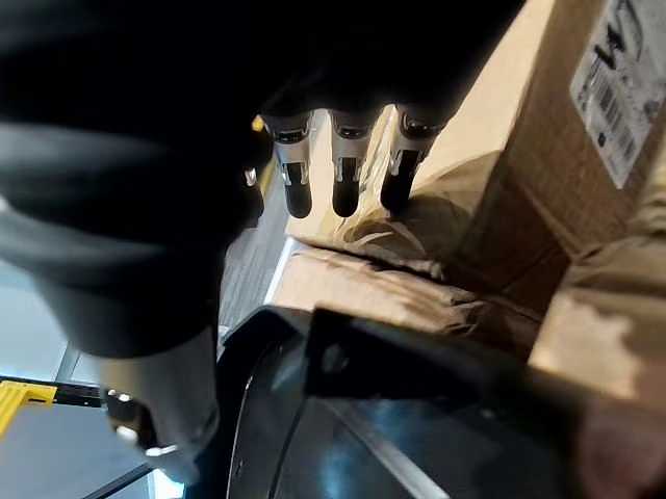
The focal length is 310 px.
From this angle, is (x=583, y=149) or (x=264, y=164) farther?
(x=583, y=149)

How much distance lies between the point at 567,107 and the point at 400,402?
144 millimetres

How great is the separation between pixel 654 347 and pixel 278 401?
0.137 m

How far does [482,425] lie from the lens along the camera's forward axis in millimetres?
63

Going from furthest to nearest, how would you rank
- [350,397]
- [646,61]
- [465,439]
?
[646,61], [350,397], [465,439]

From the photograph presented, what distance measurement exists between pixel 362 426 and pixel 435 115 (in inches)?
3.61

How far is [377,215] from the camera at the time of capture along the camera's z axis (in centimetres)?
15.8

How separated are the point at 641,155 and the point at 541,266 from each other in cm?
11.5

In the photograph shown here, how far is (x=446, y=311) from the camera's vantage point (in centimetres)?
11.6

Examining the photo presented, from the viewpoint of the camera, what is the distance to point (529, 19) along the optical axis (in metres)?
0.128

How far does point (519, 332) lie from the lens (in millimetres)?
125

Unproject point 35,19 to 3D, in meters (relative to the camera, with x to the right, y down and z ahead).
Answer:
(-0.033, -0.028, 0.035)

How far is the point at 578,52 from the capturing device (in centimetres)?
13.2

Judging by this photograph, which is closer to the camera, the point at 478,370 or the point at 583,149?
the point at 478,370

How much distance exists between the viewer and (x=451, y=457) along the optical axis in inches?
2.68

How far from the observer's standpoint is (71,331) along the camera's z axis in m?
0.062

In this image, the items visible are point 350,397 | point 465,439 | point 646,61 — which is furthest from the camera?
point 646,61

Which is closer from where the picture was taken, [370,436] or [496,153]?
[370,436]

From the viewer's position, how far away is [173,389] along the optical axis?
0.078m

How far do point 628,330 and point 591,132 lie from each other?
11.2 centimetres

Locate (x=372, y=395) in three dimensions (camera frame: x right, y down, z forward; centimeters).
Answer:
(1.4, 4.0, 9.4)

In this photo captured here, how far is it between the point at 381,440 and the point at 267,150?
0.262 feet

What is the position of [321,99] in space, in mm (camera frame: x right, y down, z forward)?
(-1, -36, 70)
